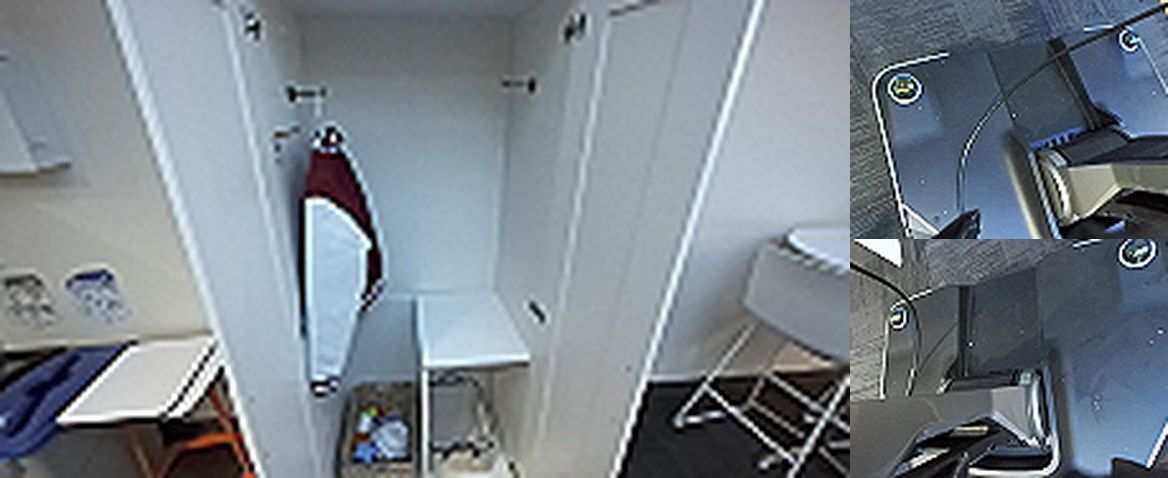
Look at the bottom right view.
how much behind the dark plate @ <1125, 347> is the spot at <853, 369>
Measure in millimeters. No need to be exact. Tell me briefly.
Estimated 622 millimetres.
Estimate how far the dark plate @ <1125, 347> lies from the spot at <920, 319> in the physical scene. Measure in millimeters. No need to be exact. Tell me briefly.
Approximately 456 millimetres.
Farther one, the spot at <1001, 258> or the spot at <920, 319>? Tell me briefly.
Farther: the spot at <1001, 258>
